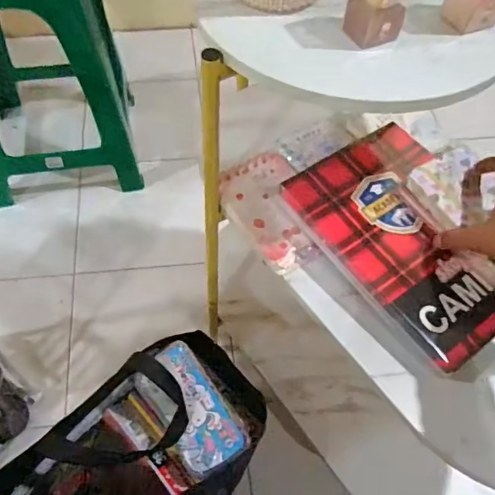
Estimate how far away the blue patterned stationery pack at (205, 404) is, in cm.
60.5
